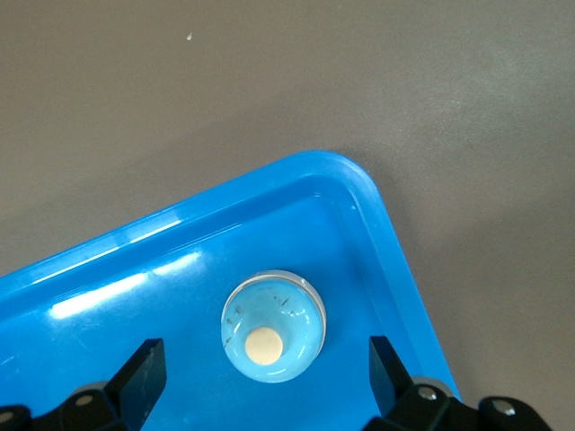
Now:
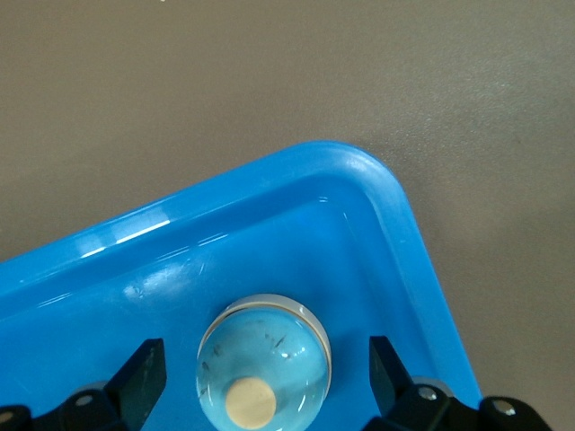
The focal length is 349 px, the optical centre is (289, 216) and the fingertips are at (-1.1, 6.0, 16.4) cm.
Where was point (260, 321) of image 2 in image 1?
[270, 288]
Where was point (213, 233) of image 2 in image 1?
[229, 224]
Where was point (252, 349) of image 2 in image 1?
[264, 307]
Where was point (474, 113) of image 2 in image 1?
[436, 125]
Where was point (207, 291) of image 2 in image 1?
[227, 268]
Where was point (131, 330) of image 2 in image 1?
[168, 300]
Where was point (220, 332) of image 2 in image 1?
[240, 296]
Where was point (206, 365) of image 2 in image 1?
[229, 321]
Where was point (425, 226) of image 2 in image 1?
[398, 215]
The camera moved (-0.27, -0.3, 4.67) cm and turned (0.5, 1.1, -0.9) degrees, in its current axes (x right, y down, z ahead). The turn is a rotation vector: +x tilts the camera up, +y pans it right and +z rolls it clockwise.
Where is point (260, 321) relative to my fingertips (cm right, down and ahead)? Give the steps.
In image 1: (270, 288)
Lens distortion: small
With the camera's turn undone = (270, 288) rotated by (-0.5, -1.1, 0.9) degrees = (262, 291)
Shift in y = 291 - 321 = -30 px
Pixels from centre = 291 - 216 = 75 px
Depth = (focal length * move down - pixels from centre * move ahead) / shift = (349 * (-0.3) - 75 * 4.67) / (-30) = (-104.7 - 350.25) / (-30) = -454.95 / (-30) = 15.2 cm
Right of the camera = (x - centre x) * depth / focal length = (260 - 289) * 15.2 / 349 = -1.3 cm
Down from the camera = (y - centre y) * depth / focal length = (321 - 216) * 15.2 / 349 = 4.6 cm
From the fingertips = (right, down, depth) - fingertips = (-1.3, 4.6, 15.2) - (-1.1, 6.0, 16.4) = (-0.2, -1.4, -1.2) cm
Between the fingers? maybe
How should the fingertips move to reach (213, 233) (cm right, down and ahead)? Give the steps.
In image 1: (229, 224)
Lens distortion: small
With the camera's turn undone = (229, 224) rotated by (-0.5, -1.1, 0.9) degrees = (222, 226)
Shift in x = 222 - 213 = 9 px, too small to triangulate
Estimated depth ≈ 17.0 cm
Right of the camera = (x - centre x) * depth / focal length = (213 - 289) * 17.0 / 349 = -3.7 cm
Down from the camera = (y - centre y) * depth / focal length = (233 - 216) * 17.0 / 349 = 0.8 cm
From the fingertips = (right, down, depth) - fingertips = (-3.7, 0.8, 17.0) - (-1.1, 6.0, 16.4) = (-2.6, -5.2, 0.6) cm
Between the fingers? no
